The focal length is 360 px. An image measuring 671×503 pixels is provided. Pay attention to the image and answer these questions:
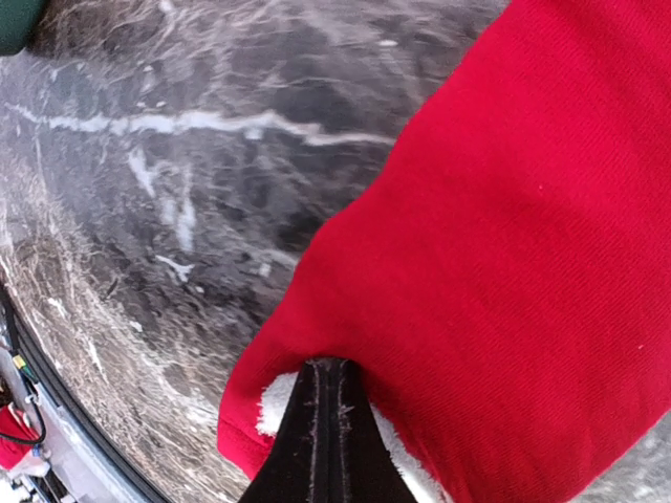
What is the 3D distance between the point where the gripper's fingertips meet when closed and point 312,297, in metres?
0.020

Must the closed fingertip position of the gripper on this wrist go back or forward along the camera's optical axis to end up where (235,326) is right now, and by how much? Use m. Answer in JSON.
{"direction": "forward", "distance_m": 0.026}

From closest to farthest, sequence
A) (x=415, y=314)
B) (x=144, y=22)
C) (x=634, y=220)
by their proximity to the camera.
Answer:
(x=634, y=220), (x=415, y=314), (x=144, y=22)

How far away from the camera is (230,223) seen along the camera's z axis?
9.7 centimetres

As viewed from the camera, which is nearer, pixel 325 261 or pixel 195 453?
pixel 325 261

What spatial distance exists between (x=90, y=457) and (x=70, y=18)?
1.093 feet

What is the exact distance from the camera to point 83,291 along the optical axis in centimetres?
15.4

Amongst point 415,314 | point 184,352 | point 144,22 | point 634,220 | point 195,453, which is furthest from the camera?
point 195,453

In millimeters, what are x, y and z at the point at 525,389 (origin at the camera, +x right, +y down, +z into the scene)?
(42, 29, 63)

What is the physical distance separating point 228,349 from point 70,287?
0.392ft

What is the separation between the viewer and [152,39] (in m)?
0.094

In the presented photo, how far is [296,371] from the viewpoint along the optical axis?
0.088 meters

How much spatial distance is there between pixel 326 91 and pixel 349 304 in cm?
4.8

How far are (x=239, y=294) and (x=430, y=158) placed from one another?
0.215ft

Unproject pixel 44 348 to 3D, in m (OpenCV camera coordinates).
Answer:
(-0.228, 0.078, 0.224)

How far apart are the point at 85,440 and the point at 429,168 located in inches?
13.23

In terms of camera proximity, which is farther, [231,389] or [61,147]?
[61,147]

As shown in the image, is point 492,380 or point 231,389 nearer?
point 492,380

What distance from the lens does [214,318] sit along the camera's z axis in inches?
4.31

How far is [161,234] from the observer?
11.2 centimetres

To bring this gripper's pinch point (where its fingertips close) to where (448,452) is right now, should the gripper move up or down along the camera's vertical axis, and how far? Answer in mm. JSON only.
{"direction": "down", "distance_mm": 19}

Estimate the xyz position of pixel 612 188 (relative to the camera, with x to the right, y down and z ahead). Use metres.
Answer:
(0.052, -0.012, 0.050)

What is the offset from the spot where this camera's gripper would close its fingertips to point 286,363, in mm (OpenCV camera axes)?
(-11, -2, 8)

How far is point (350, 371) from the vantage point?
0.233 ft

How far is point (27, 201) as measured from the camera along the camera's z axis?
0.567ft

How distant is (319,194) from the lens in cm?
8.2

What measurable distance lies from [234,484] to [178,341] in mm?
75
